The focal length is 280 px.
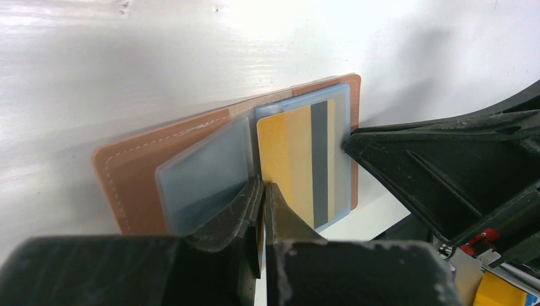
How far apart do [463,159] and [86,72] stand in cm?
17.7

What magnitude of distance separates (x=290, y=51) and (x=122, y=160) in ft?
0.32

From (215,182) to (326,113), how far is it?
79mm

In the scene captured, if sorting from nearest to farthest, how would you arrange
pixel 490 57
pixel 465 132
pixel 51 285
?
pixel 51 285
pixel 465 132
pixel 490 57

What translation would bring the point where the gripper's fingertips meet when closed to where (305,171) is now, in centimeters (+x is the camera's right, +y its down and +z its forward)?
(2.4, -0.7, 2.0)

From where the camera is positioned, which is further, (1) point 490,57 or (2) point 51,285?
(1) point 490,57

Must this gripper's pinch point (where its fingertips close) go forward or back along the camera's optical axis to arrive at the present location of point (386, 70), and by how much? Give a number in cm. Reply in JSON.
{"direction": "forward", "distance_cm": 5.1}

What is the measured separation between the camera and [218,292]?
0.06 meters

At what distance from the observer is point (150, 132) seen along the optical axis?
0.12 m

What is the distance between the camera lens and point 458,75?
27.3cm

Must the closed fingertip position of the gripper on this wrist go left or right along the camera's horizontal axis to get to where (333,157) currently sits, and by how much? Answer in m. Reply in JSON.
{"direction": "right", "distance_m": 0.044}

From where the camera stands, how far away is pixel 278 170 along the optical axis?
156 millimetres

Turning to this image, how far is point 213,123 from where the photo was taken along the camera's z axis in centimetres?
13.0

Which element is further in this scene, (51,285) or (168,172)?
(168,172)

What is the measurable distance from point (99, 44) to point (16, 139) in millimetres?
42

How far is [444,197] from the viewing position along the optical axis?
0.15m

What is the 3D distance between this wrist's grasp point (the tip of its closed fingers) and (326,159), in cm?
5.1

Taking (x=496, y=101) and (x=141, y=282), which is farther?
(x=496, y=101)

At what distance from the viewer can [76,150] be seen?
101mm

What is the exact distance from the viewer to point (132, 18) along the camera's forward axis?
0.328 ft

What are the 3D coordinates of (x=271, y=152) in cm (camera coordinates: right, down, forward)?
(-0.1, -0.2, 15.0)

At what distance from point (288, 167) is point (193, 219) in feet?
0.20

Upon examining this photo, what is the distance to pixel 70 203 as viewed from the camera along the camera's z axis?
10.5cm

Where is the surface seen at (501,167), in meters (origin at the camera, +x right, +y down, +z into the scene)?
(0.116, 0.006, 0.140)

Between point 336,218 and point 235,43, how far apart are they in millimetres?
144

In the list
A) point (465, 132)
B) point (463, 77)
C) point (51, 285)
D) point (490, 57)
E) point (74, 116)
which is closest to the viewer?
point (51, 285)

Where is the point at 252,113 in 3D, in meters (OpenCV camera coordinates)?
(-0.011, -0.022, 0.141)
